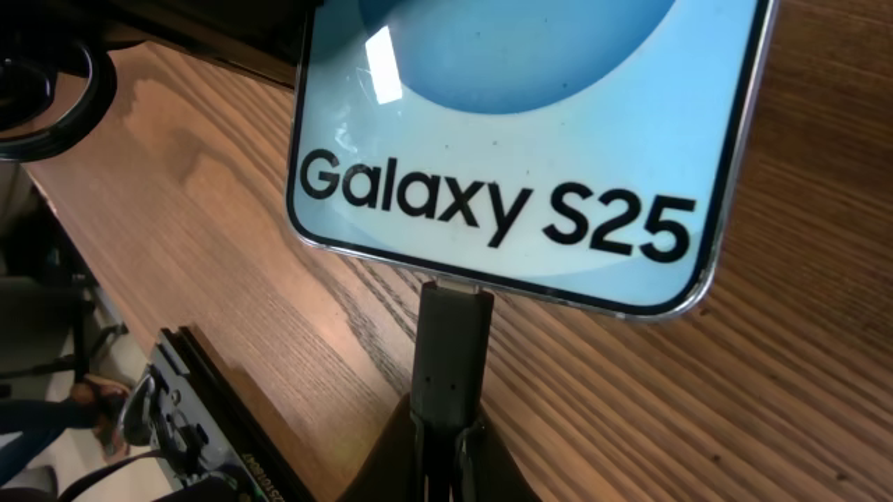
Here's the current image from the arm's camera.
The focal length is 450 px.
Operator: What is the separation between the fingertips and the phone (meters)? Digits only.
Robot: 0.060
